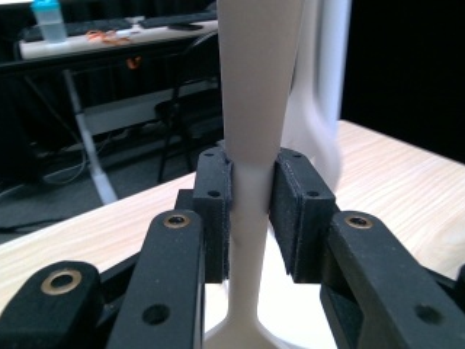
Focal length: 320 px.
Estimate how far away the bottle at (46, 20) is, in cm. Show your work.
Real size: about 8.6 cm
Endpoints: (37, 23), (61, 18)
Apparent size = sqrt((61 - 37)^2 + (23 - 18)^2) = 25 px
Distance = focal length * real size / apparent size = 320 * 8.6 / 25 = 110.1 cm
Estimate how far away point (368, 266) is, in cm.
6.1
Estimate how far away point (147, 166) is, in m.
1.874
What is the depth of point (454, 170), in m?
0.532
